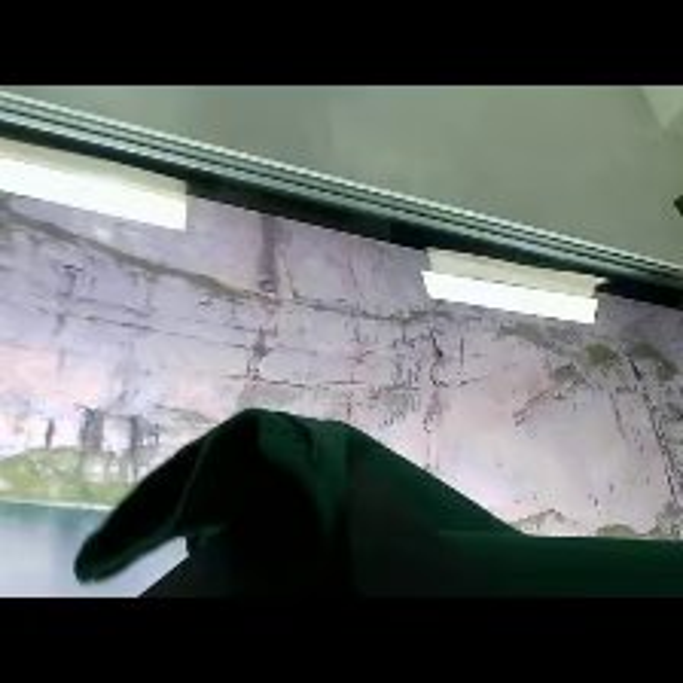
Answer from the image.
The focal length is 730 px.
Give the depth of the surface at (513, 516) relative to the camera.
77.2cm
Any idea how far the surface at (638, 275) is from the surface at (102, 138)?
73.0cm
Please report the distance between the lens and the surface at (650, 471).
87.1cm
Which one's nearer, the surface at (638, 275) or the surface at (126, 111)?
The surface at (126, 111)
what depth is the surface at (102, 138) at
78.4cm
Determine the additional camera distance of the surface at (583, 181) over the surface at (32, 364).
32.0cm
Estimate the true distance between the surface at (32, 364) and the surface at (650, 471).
70.1cm
